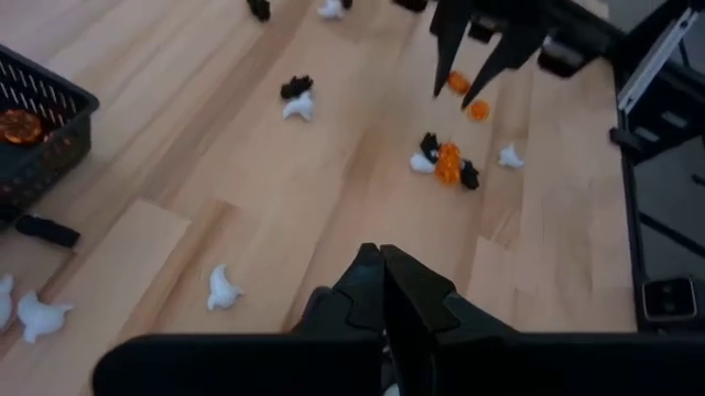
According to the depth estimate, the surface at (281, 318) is 25.3 centimeters from the camera.
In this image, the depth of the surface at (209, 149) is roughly 29.1 centimeters.
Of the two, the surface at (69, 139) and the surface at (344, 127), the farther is the surface at (344, 127).
